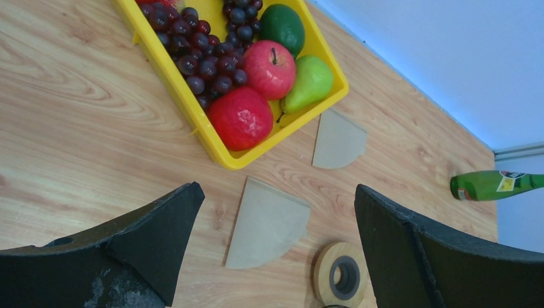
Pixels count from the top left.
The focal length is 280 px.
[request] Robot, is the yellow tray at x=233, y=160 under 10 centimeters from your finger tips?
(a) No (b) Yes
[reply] a
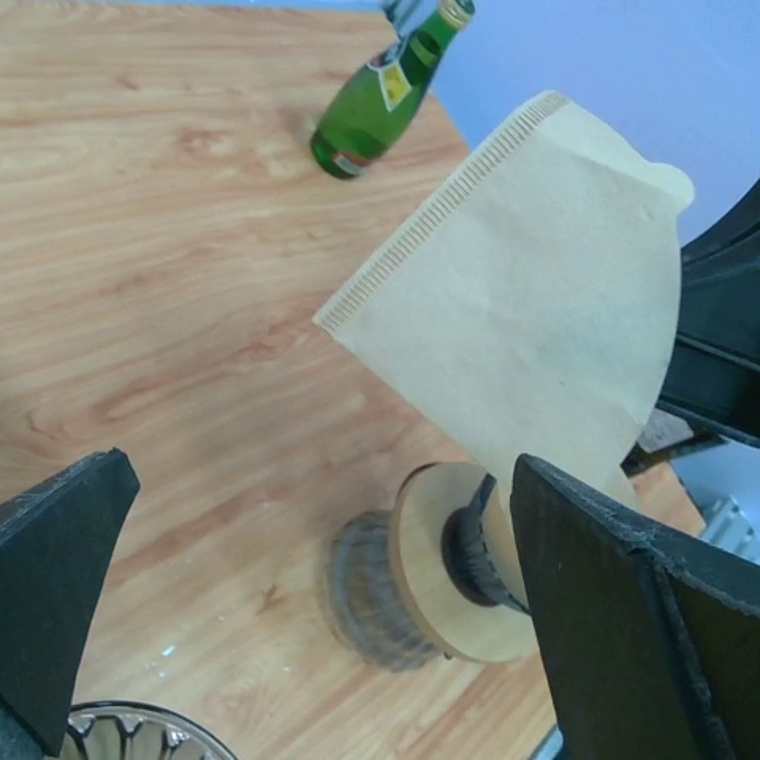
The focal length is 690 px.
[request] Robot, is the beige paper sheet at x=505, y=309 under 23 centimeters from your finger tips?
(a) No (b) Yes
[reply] b
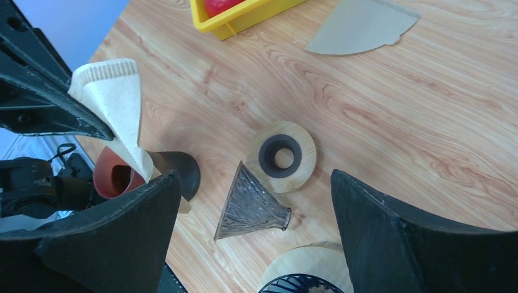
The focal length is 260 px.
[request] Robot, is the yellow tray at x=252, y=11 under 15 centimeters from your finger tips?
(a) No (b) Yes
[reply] a
